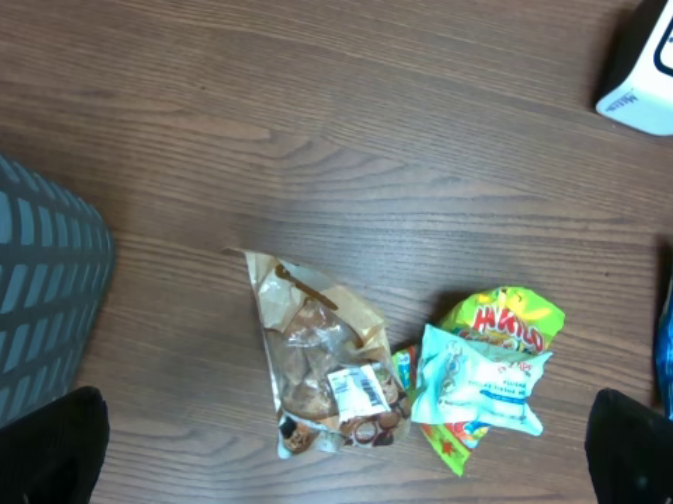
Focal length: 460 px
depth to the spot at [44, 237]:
0.258 meters
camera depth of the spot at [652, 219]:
0.458 meters
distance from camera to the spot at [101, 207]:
0.414 meters
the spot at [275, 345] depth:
0.403 meters
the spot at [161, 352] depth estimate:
0.416 meters
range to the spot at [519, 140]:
0.448 meters
